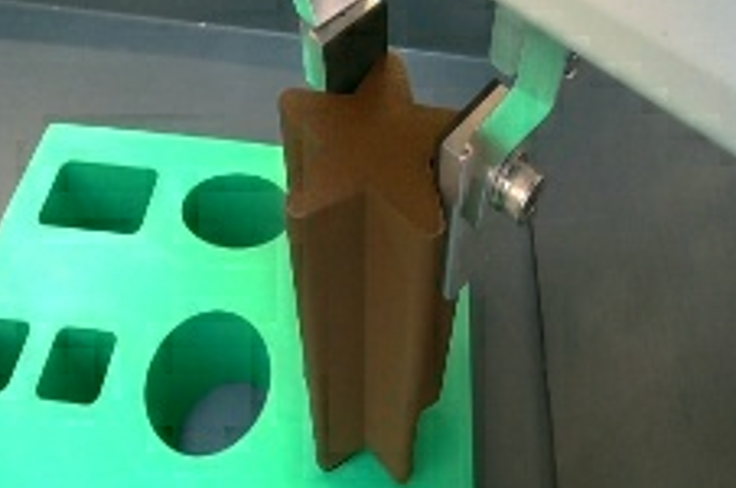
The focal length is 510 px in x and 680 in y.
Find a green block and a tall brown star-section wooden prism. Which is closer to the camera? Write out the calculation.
Green block: pixel (128, 278), depth ≈ 23.4 cm
Tall brown star-section wooden prism: pixel (366, 206), depth ≈ 11.8 cm
Compare the depths: 11.8 < 23.4
Closer: tall brown star-section wooden prism
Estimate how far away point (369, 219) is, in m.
0.119
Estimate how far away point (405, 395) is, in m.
0.147
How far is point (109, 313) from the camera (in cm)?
22.6
